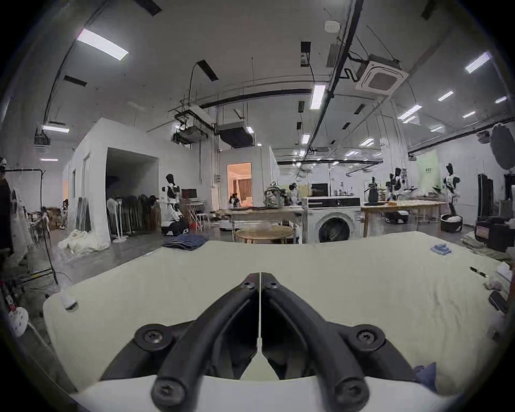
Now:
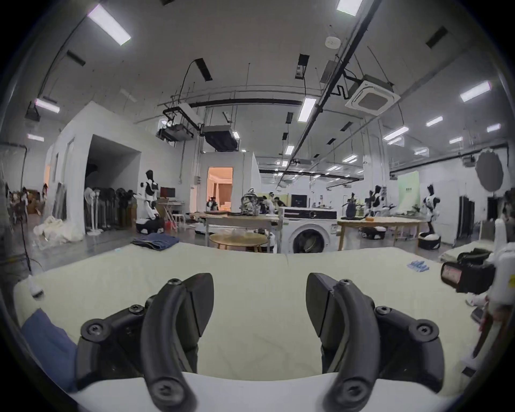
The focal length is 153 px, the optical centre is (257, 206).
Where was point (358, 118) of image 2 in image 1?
[370, 100]
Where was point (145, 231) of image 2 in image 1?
[170, 233]
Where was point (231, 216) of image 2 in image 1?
[256, 211]
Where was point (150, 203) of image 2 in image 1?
[173, 205]
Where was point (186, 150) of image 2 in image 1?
[203, 151]
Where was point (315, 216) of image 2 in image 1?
[339, 204]
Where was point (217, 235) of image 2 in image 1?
[243, 230]
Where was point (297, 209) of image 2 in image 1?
[320, 199]
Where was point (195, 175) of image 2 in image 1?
[214, 174]
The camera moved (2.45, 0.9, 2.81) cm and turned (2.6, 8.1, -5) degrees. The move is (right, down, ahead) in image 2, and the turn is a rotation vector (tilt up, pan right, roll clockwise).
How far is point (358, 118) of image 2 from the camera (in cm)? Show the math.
Match in image 1: (370, 100)
Lens distortion: too large to triangulate
Depth ≈ 560.1 cm
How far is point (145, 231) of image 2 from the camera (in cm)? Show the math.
Match in image 1: (170, 233)
Lens distortion: too large to triangulate
Depth ≈ 296.0 cm
